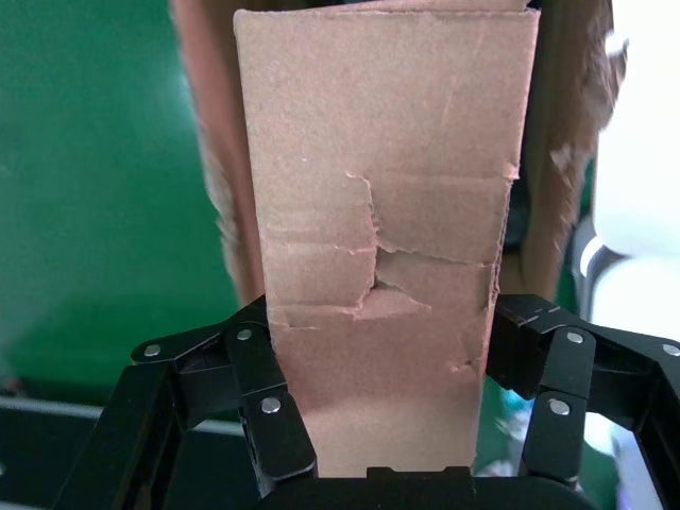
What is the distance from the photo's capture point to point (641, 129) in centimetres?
46.3

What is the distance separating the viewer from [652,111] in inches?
17.84

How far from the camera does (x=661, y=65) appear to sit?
436mm

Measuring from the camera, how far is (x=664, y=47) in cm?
43.0

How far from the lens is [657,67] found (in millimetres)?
437
